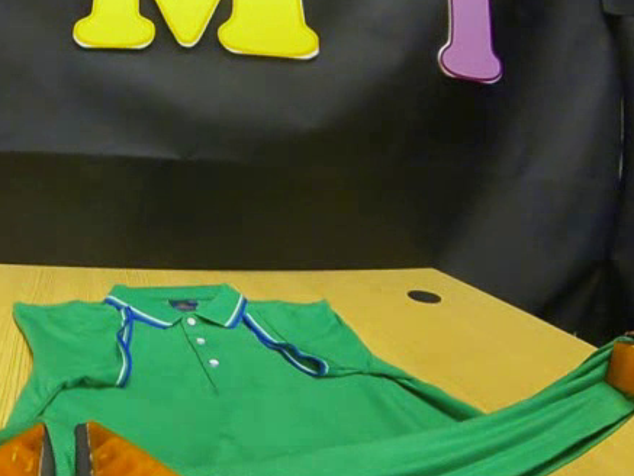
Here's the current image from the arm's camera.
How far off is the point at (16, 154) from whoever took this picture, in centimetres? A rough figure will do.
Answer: Approximately 50 centimetres
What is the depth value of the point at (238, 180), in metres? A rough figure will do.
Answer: Approximately 0.65 metres
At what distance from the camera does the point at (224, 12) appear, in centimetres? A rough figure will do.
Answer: Approximately 59 centimetres
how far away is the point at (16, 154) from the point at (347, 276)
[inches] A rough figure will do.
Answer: Approximately 21 inches
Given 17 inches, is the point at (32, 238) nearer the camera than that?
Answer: No
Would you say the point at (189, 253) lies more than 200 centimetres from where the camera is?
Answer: No
